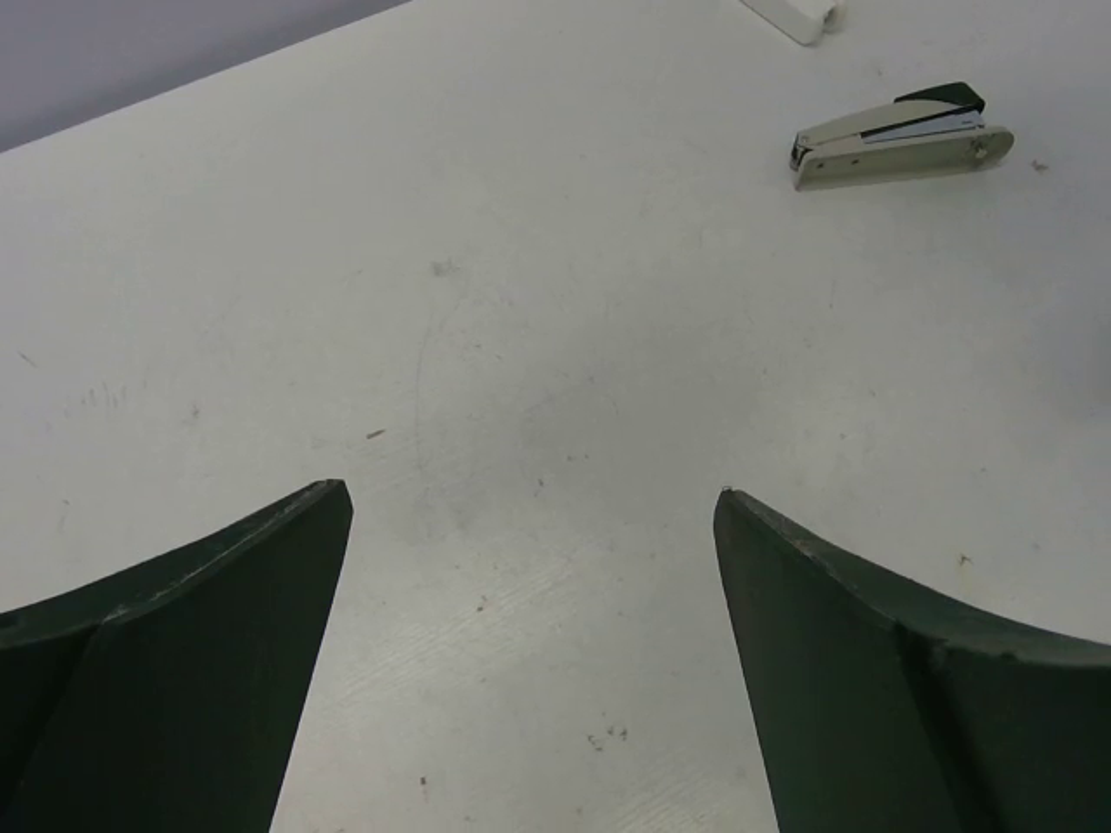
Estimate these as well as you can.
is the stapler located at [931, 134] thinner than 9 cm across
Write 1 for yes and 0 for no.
1
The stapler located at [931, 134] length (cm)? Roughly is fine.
14
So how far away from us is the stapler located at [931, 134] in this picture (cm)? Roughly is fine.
49
